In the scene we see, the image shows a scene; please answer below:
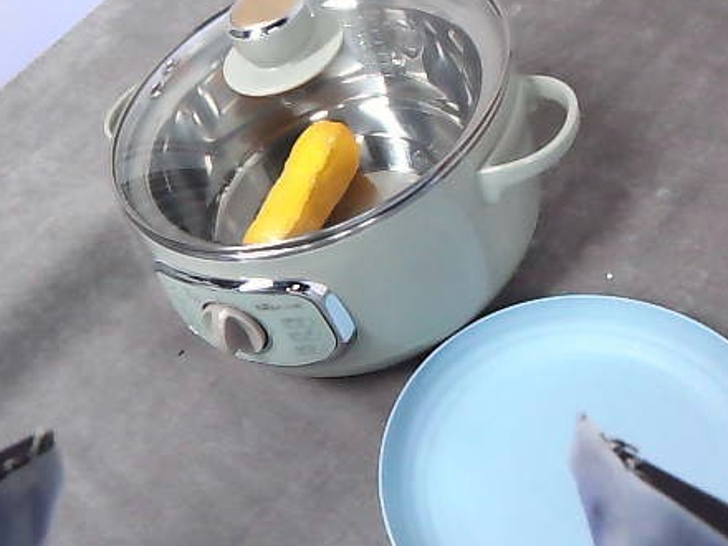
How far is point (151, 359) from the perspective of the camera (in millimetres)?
522

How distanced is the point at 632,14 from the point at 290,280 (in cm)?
39.6

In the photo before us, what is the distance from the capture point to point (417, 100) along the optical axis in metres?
0.485

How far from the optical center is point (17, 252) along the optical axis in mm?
640

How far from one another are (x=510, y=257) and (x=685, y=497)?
332mm

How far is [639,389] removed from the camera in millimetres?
407

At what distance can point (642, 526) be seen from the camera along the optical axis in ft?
0.366

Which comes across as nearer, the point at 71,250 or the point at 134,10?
the point at 71,250

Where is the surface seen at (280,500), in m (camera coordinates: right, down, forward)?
(-0.049, 0.133, 0.427)

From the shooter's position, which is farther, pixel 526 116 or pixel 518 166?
pixel 526 116

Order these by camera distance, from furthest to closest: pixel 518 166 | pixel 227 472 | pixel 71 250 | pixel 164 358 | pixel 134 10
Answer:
pixel 134 10 > pixel 71 250 > pixel 164 358 > pixel 227 472 > pixel 518 166

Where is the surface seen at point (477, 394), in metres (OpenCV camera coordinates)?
(0.065, 0.070, 0.429)

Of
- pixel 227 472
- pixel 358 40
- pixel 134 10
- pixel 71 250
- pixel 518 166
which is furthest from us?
pixel 134 10

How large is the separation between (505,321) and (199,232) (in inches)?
7.77

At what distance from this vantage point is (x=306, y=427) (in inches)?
17.84

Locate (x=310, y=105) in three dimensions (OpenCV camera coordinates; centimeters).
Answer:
(-3.7, -11.5, 51.6)

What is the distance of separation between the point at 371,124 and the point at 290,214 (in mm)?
101

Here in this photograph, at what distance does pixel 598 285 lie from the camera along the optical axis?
46.1cm

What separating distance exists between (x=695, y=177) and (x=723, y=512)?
0.429 meters

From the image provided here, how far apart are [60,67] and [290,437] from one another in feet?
1.895

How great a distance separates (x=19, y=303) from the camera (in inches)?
23.51

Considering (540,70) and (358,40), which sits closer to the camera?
(358,40)

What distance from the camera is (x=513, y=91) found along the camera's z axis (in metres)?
0.393
